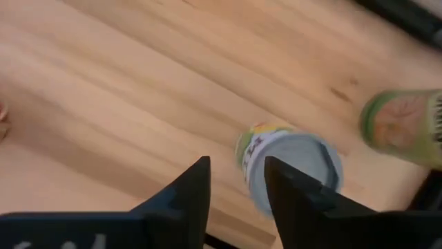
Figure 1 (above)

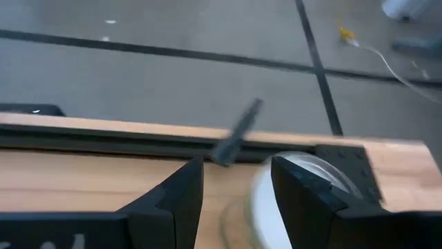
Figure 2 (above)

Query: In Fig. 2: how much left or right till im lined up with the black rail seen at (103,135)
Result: Left by 5 inches.
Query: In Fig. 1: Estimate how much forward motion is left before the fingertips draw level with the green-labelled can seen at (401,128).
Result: ~3 inches.
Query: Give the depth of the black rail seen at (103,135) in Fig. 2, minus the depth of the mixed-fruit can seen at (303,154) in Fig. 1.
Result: 3 inches.
